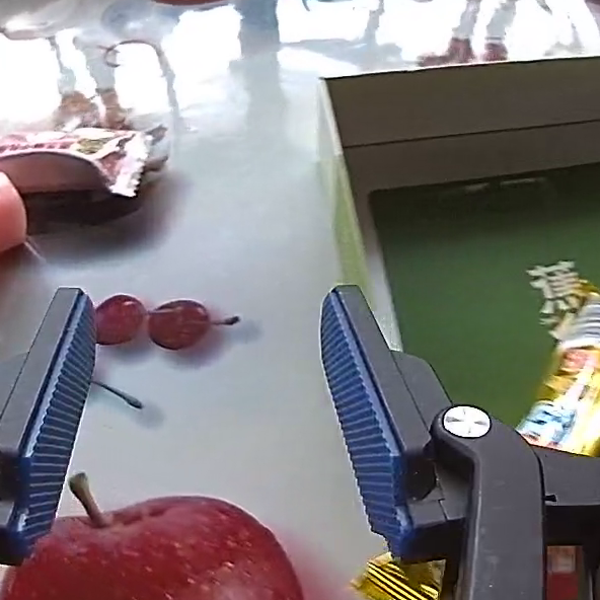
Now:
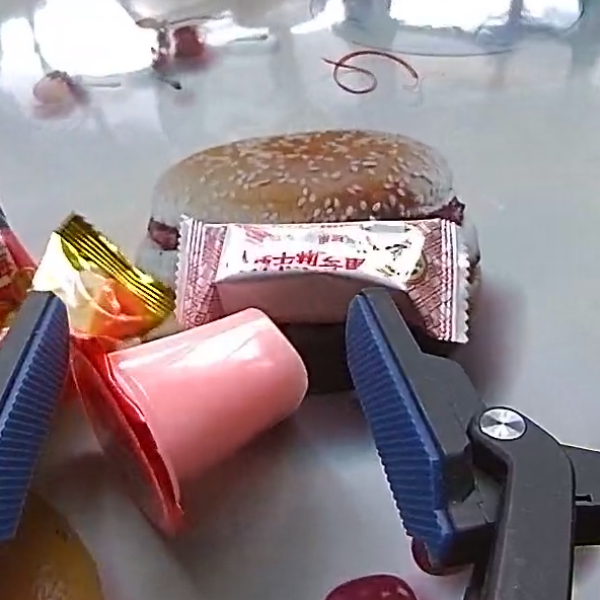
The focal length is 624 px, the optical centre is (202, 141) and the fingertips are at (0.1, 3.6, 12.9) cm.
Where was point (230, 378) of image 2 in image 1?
out of view
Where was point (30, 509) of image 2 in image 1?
out of view
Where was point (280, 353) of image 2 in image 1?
[6, 192]
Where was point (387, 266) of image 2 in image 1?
[85, 149]
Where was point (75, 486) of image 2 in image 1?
out of view
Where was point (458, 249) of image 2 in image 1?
[140, 147]
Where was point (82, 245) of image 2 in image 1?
out of view
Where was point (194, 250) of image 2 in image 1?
out of view
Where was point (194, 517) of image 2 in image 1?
out of view
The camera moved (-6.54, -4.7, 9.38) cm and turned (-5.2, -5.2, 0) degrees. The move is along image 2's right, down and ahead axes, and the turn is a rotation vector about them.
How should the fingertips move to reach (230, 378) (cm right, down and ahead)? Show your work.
In image 1: out of view, so can't triangulate
Estimated depth ≈ 11.7 cm
Right of the camera ≈ 0.6 cm
Down from the camera ≈ 4.7 cm
Offset = (right, down, depth) - fingertips = (0.6, 4.7, 11.7) - (0.1, 3.6, 12.9) = (0.5, 1.1, -1.2) cm
Between the fingers? yes
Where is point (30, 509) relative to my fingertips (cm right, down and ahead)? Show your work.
In image 1: out of view, so can't triangulate
Estimated depth ≈ 13.0 cm
Right of the camera ≈ -4.2 cm
Down from the camera ≈ 9.1 cm
Offset = (right, down, depth) - fingertips = (-4.2, 9.1, 13.0) - (0.1, 3.6, 12.9) = (-4.3, 5.5, 0.1) cm
Between the fingers? no
